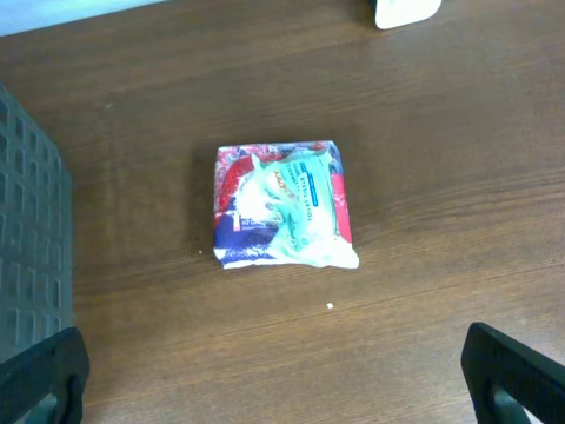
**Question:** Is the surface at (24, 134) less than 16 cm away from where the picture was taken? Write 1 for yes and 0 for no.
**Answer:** 0

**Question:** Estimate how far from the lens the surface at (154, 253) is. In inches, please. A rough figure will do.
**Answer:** Around 17 in.

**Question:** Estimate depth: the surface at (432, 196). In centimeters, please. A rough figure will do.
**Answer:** It's roughly 43 cm from the lens.

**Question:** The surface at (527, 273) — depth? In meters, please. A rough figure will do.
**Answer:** 0.39 m from the camera.

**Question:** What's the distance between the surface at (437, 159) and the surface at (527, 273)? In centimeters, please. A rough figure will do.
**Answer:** roughly 15 cm

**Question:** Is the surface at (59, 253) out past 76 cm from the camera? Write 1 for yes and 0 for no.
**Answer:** 0

